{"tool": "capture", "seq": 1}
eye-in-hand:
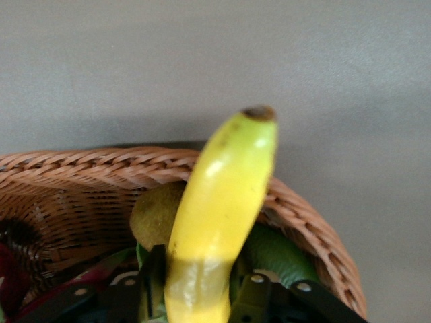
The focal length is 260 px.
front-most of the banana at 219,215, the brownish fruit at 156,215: the banana
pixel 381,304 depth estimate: 23.4 cm
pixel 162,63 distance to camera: 20.6 cm
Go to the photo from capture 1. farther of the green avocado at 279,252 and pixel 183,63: pixel 183,63
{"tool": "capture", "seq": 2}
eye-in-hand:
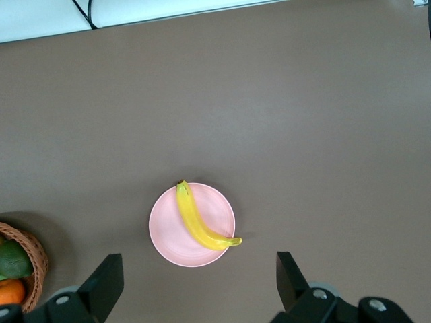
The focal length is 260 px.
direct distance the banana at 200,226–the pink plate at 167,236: 8.9 cm
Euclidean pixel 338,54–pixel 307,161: 26.5 cm
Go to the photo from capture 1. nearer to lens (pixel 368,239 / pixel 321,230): pixel 321,230
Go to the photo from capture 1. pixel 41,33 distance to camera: 21.2 cm
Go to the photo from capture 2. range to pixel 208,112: 60.6 cm
